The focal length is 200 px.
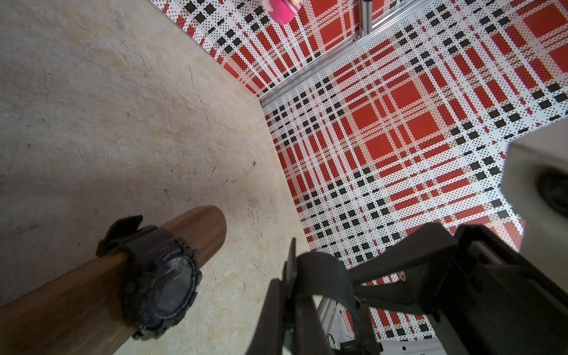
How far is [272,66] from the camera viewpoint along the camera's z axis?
2.411 ft

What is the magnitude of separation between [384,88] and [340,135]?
21.0 cm

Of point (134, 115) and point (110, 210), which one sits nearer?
point (110, 210)

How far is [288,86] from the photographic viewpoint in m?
0.829

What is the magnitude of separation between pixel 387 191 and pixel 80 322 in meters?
0.728

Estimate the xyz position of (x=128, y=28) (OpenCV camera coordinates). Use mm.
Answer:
(-260, -226, 327)

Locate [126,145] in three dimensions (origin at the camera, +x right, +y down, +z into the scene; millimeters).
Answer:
(-200, -35, 248)

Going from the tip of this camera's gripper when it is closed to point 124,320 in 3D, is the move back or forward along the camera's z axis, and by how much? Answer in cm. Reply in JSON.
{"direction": "forward", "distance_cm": 2.3}

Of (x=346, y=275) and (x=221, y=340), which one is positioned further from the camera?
(x=221, y=340)

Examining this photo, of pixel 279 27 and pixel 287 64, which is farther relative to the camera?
pixel 287 64

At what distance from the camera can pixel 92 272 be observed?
115mm

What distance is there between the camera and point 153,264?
0.128 meters

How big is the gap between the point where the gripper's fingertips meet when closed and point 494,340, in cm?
11.0

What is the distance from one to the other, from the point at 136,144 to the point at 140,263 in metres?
0.195

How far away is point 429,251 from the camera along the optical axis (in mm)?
113

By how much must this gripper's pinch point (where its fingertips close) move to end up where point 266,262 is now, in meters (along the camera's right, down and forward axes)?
(-0.043, 0.122, 0.327)

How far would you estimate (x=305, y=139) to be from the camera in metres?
0.805

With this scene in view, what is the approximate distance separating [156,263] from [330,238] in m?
0.676

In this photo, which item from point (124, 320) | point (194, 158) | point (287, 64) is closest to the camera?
point (124, 320)

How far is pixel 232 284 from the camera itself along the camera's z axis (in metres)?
0.316

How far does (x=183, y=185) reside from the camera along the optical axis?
1.000 feet

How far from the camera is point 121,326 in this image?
11.7 cm

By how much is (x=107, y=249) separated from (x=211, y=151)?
27.7 centimetres

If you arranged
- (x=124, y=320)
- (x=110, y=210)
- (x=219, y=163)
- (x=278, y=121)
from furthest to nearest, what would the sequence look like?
(x=278, y=121)
(x=219, y=163)
(x=110, y=210)
(x=124, y=320)

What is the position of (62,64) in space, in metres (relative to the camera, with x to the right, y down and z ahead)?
(-0.247, -0.115, 0.219)

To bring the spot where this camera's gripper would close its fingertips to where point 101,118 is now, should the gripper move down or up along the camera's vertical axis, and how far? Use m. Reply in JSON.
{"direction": "up", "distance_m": 0.114}

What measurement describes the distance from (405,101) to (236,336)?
0.764 metres
